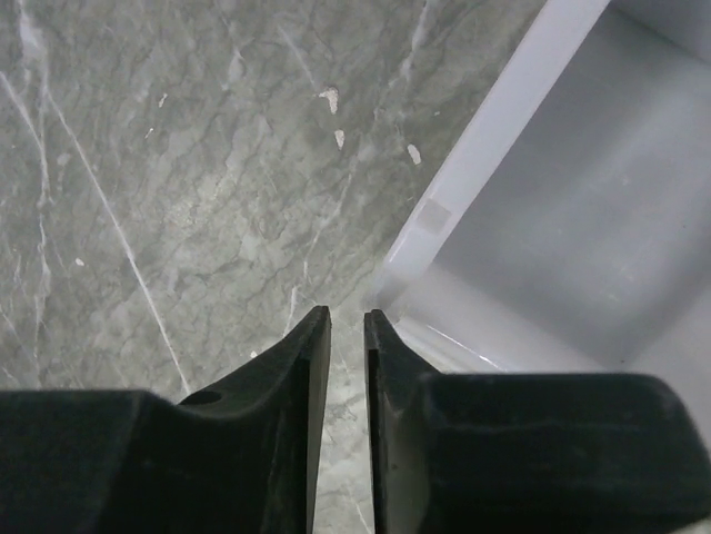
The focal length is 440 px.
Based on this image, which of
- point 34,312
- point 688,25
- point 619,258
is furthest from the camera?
point 34,312

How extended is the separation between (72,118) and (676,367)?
29.4 cm

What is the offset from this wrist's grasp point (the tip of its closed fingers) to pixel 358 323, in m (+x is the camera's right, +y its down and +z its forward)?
(0.000, 0.011, 0.057)

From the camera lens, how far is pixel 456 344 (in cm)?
19.8

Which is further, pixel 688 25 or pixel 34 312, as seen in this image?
pixel 34 312

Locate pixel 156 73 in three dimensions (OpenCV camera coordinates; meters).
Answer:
(-0.092, -0.084, 0.192)

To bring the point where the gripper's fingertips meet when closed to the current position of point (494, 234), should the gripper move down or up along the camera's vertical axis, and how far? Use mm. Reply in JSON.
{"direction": "up", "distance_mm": 29}

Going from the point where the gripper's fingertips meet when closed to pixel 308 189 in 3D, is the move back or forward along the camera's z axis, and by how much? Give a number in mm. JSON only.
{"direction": "forward", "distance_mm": 43}

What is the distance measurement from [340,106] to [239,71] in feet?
0.153

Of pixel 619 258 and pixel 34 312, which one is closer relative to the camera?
pixel 619 258

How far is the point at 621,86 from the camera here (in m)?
0.153

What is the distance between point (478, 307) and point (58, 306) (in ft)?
0.761

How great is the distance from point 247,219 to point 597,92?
0.498ft

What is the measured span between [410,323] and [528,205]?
0.072 meters

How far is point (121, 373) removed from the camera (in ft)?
0.825

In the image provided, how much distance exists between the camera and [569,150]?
0.163m

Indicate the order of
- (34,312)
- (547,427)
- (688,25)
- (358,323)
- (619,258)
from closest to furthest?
(547,427)
(688,25)
(619,258)
(358,323)
(34,312)

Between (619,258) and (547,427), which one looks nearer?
(547,427)

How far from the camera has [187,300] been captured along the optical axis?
8.86 inches

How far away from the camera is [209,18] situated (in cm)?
17.9

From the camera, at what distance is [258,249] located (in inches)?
8.14

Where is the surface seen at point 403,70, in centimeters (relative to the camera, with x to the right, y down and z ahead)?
(1.5, -7.5, 16.9)

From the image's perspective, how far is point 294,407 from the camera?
9.7cm

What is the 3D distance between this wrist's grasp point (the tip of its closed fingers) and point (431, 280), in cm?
5.4

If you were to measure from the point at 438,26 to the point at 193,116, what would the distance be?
0.111 m

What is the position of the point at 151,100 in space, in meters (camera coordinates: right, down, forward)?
(-0.096, -0.074, 0.196)

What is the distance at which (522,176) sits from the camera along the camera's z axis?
169mm
